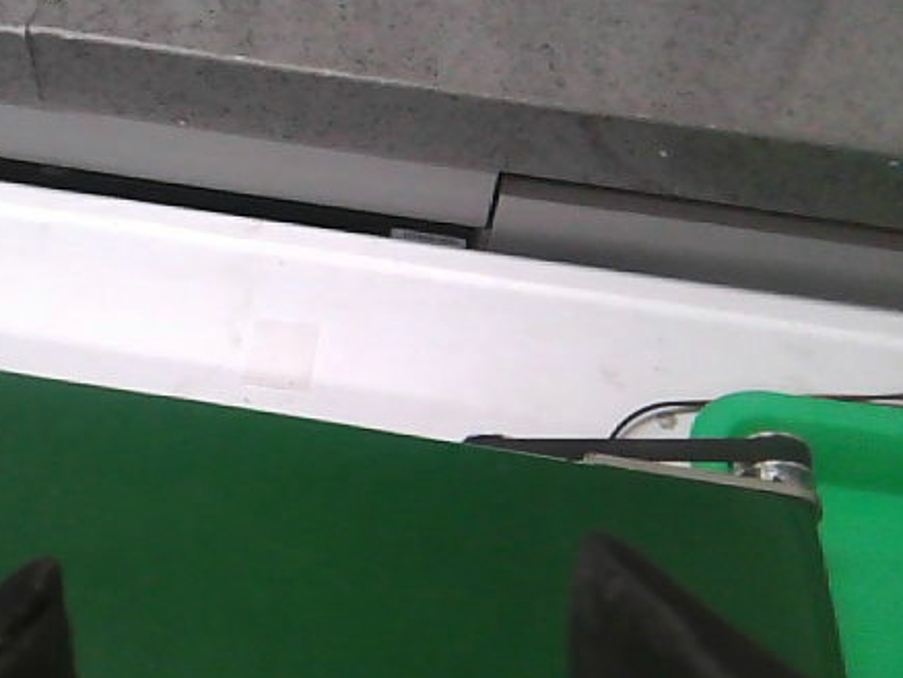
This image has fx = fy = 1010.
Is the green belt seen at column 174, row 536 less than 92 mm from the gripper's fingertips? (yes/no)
No.

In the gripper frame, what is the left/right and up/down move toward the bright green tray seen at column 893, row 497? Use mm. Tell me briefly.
Go 233 mm right and 133 mm down.

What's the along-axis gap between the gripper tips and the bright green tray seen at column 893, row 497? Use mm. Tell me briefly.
273 mm in the pointing direction.

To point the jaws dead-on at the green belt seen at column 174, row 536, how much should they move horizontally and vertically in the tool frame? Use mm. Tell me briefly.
Move the gripper 46 mm left and 95 mm down.

